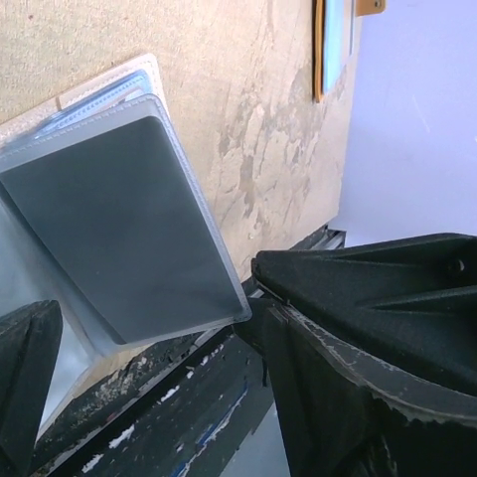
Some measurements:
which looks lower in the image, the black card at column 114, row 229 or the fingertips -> the fingertips
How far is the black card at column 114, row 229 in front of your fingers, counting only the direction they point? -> about 1.2cm
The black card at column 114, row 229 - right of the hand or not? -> no
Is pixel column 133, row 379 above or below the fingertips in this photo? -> below
